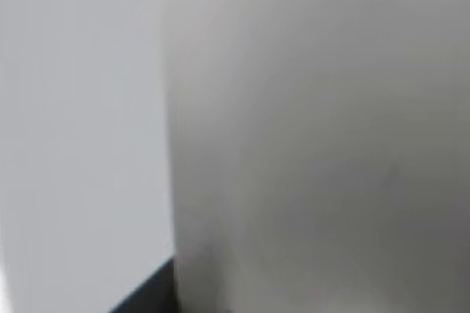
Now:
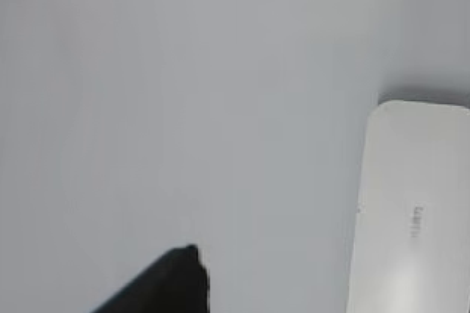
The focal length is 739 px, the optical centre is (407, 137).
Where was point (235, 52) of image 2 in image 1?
out of view
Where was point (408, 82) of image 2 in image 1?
out of view
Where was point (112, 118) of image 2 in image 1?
out of view
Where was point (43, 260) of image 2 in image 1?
out of view
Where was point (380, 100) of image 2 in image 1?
out of view
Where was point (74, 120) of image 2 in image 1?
out of view
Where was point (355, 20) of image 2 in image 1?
out of view
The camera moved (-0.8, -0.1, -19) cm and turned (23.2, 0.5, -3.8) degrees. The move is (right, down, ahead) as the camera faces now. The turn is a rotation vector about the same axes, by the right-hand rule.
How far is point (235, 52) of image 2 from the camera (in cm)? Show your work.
Same point in image 1: out of view, so can't triangulate
Depth ≈ 42.2 cm
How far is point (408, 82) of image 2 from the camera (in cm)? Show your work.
Same point in image 1: out of view, so can't triangulate
Depth ≈ 41.5 cm
